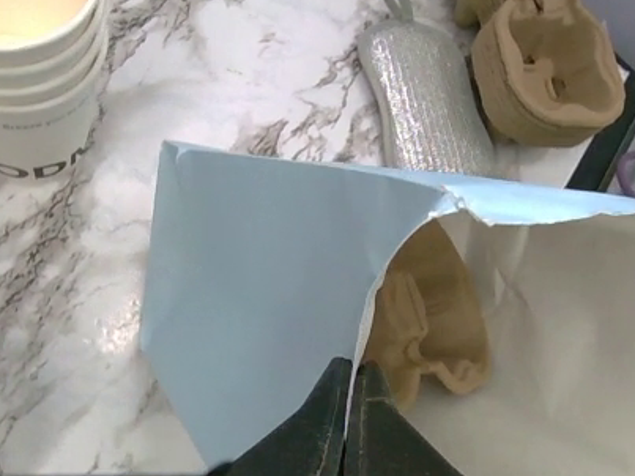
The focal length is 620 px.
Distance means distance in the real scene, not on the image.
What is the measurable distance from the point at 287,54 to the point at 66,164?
0.184 metres

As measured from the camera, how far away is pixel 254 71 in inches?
18.18

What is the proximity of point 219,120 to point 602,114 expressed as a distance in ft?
0.910

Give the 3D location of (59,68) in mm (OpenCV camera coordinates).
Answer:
(-103, -67, 267)

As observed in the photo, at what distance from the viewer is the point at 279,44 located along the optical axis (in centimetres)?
47.6

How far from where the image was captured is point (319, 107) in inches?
18.44

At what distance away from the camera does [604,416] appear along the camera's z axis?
0.255m

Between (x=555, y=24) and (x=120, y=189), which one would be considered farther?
(x=555, y=24)

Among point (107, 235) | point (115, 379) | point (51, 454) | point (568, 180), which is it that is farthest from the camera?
point (568, 180)

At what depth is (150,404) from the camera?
0.363 metres

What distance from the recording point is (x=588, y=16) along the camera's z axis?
0.475m

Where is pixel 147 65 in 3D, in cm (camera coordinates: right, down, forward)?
(-11.2, -11.4, 43.8)

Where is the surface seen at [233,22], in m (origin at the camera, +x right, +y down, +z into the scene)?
(-0.059, -0.154, 0.471)

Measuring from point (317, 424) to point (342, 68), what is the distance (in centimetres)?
41.9

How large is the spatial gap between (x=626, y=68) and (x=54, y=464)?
24.11 inches

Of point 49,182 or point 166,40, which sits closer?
point 49,182

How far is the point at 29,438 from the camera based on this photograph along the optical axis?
0.340 metres

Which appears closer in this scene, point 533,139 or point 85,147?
point 85,147

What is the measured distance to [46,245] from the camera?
378mm

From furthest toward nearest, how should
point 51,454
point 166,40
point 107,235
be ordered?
point 166,40
point 107,235
point 51,454

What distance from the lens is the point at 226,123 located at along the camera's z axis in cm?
44.1

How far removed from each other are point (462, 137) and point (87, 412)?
1.061 feet

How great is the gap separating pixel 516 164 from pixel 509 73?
0.317 feet
